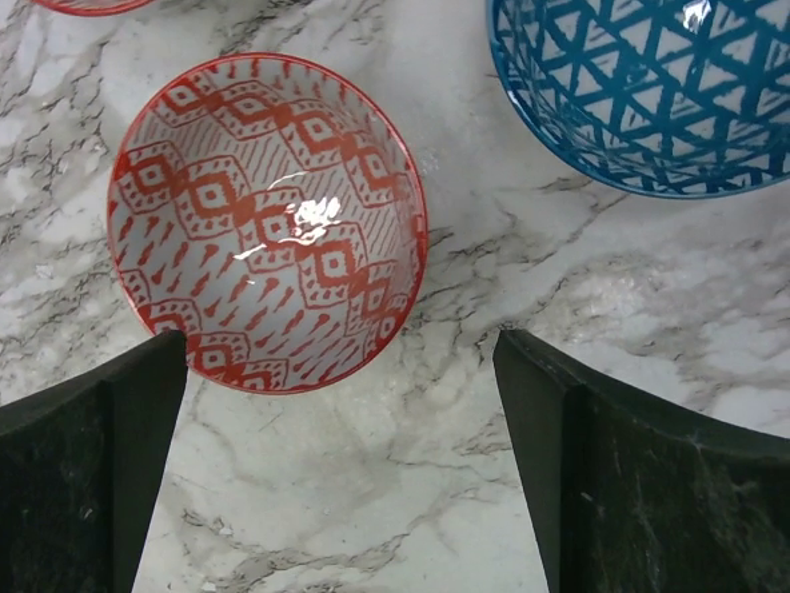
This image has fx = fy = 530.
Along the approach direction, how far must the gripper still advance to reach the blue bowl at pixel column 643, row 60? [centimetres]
9.6cm
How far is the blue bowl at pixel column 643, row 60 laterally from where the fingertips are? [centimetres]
right by 10.8cm
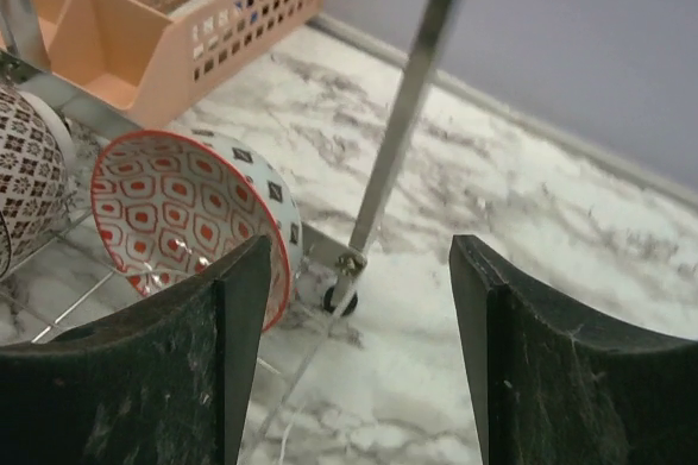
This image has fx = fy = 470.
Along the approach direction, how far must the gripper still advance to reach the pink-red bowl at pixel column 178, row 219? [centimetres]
7.1cm
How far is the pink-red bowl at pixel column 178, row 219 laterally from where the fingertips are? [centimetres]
left by 10.5cm
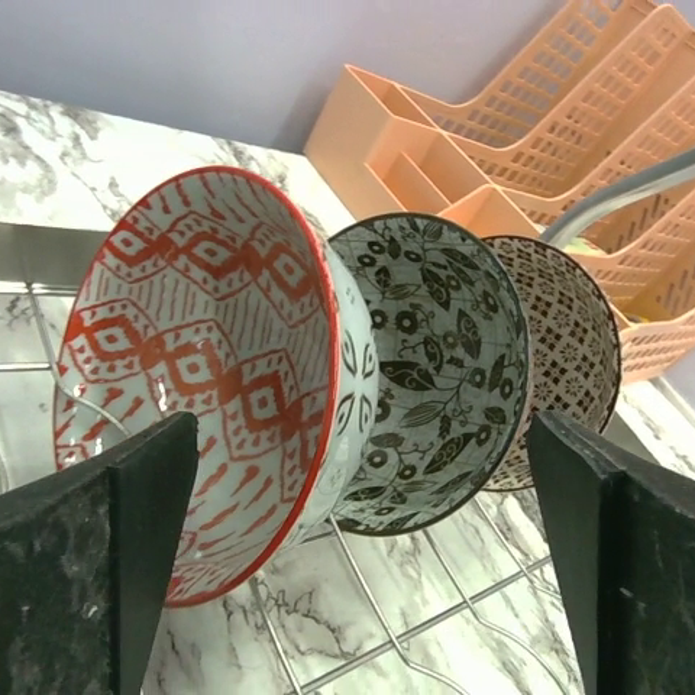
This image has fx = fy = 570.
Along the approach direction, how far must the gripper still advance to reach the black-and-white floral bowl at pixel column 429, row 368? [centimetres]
7.1cm
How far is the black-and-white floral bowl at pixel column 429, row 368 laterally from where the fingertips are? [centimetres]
right by 2.5cm
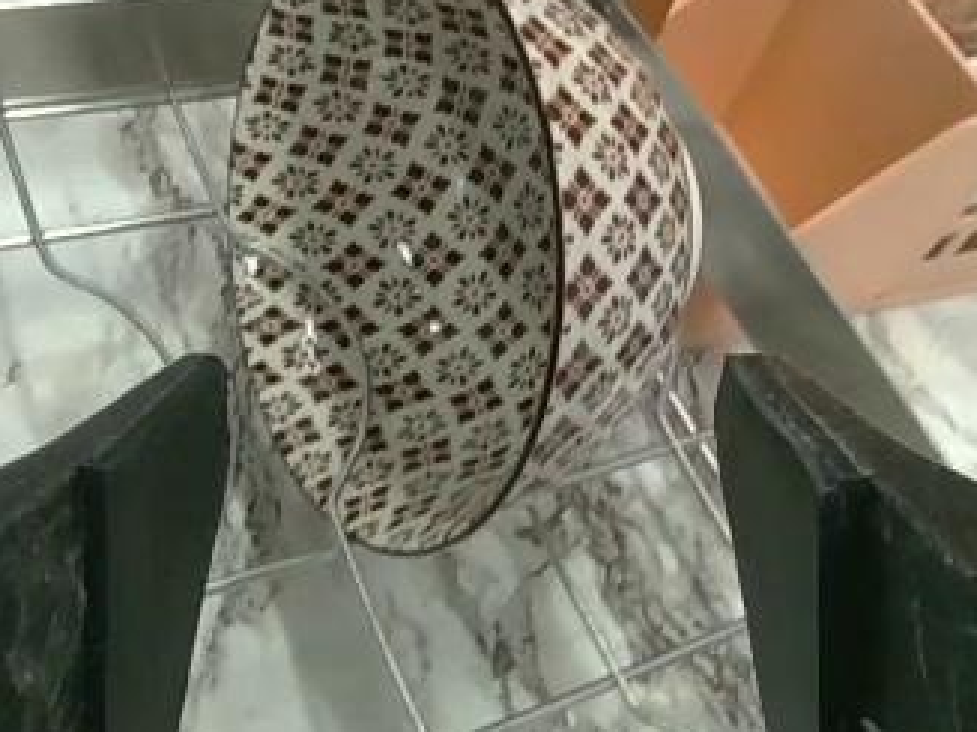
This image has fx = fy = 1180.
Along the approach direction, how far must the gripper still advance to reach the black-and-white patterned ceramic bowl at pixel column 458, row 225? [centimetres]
8.8cm
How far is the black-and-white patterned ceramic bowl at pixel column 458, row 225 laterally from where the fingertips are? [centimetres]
left by 0.7cm
